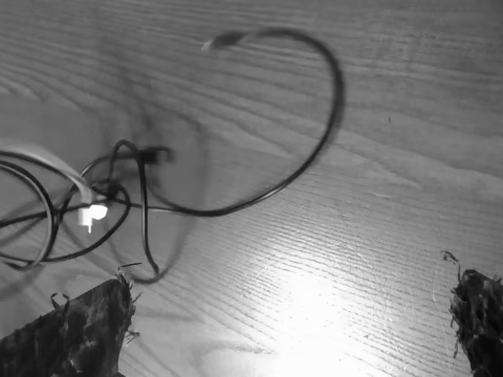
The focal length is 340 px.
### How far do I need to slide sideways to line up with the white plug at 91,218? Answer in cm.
Maybe 22 cm to the left.

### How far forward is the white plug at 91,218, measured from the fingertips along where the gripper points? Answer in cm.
27 cm or so.

